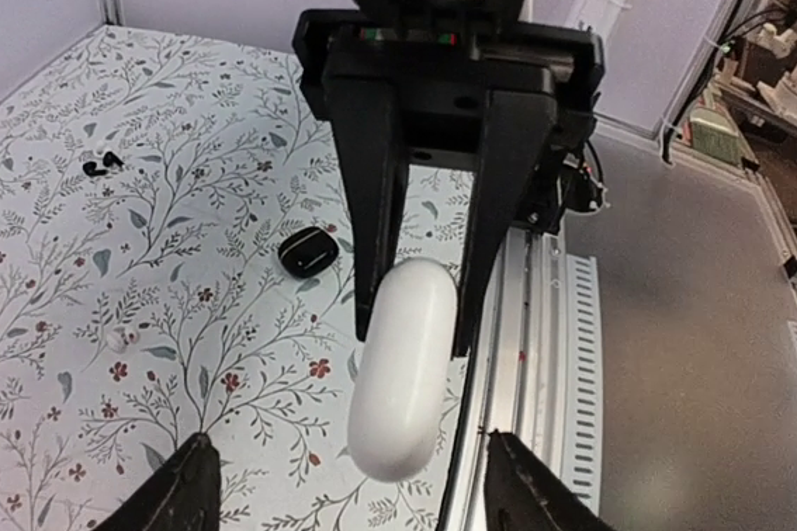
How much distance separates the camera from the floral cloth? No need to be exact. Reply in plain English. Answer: 37 centimetres, roughly.
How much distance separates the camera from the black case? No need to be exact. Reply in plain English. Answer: 44 centimetres, roughly.
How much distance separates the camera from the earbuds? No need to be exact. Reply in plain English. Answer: 50 centimetres, roughly.
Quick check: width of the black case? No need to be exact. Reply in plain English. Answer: Somewhere near 5 centimetres.
